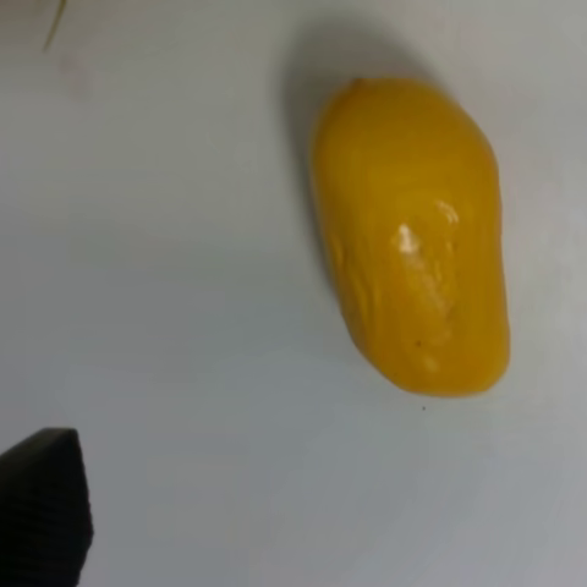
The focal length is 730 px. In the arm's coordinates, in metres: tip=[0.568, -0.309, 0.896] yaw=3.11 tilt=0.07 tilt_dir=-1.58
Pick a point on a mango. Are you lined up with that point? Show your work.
Mango: pixel (412, 231)
Spot straight below the gripper: (392, 278)
Gap right in the image ≈ 0.007 m
Gap up in the image ≈ 0.015 m
Image right, in the arm's axes = (cos(yaw), sin(yaw)) = (cos(3.11), sin(3.11)) = (-1.000, 0.032)
Image up, in the arm's axes = (-sin(yaw), cos(yaw)) = (-0.032, -1.000)
Move = gap right × image right + gap up × image up = 0.007 × (-1.000, 0.032) + 0.015 × (-0.032, -1.000) = (-0.007, -0.015) m
Target = tip + move = (0.568, -0.309) + (-0.007, -0.015) = (0.561, -0.324) m
Distance to move = √((-0.007)² + (-0.015)²) = 0.017 m
Lined up (within 0.02 m)? 0.017 < 0.02, so yes
